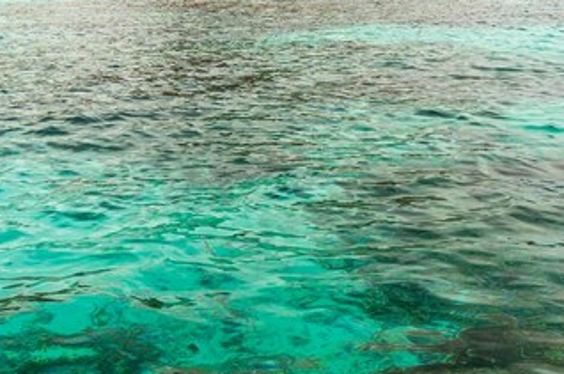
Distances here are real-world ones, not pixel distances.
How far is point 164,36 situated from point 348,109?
1338 cm

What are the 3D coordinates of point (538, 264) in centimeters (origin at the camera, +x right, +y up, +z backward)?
(211, -64, -551)

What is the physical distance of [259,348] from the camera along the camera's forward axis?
15.1 feet

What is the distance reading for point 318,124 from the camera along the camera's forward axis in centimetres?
1063

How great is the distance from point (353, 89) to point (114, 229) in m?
7.74

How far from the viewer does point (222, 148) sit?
950 cm

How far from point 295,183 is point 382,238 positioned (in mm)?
1880

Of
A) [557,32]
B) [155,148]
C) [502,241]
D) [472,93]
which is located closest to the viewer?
[502,241]

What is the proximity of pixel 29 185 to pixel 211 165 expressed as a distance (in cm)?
212

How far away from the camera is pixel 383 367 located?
428cm

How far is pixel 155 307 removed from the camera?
5256 mm

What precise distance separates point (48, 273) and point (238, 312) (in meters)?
1.79

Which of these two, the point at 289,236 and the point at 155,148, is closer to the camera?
the point at 289,236

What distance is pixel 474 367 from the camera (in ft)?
13.7

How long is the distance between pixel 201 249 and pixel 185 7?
30.1 meters

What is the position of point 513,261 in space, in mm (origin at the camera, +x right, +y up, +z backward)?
(1936, -622, -5619)

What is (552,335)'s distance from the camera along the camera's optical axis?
14.7 ft

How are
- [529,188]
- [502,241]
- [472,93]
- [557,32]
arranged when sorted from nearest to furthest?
1. [502,241]
2. [529,188]
3. [472,93]
4. [557,32]

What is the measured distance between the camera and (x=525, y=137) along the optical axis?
9.41m

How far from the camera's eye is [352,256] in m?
5.94

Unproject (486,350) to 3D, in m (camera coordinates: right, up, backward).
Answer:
(1.32, -1.05, -4.37)

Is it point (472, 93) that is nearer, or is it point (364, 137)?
point (364, 137)

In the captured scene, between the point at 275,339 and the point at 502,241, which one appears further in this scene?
the point at 502,241
